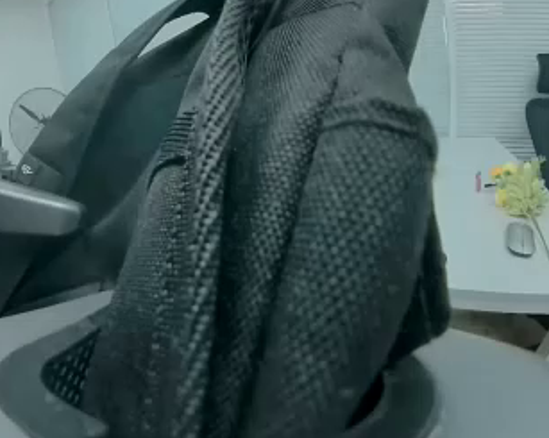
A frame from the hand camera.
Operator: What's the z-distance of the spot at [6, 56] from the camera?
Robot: 1.50 m
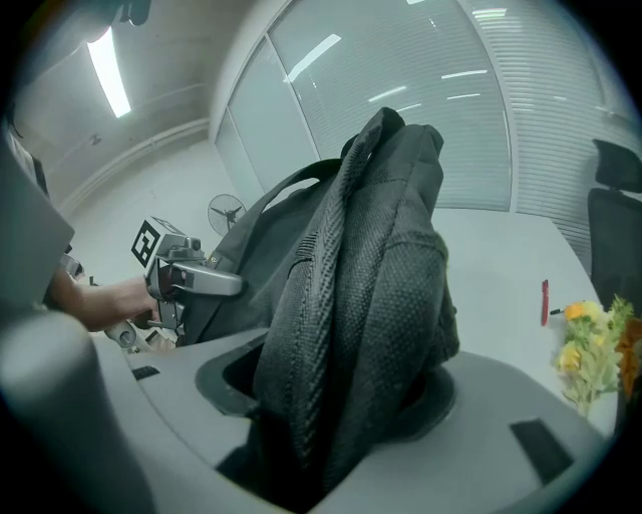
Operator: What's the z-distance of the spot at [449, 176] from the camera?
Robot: 0.54 m
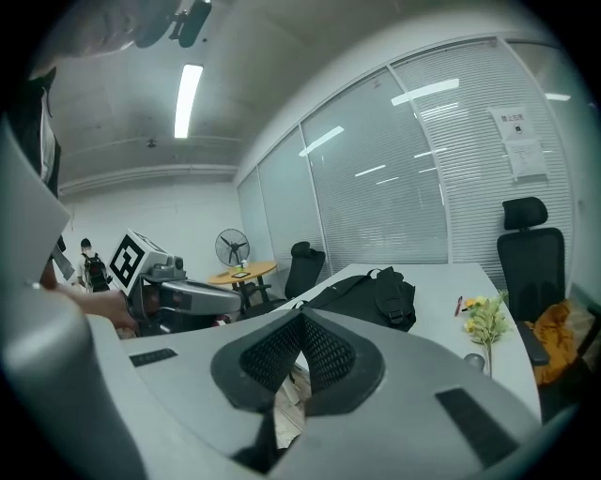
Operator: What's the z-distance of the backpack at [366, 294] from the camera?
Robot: 0.48 m
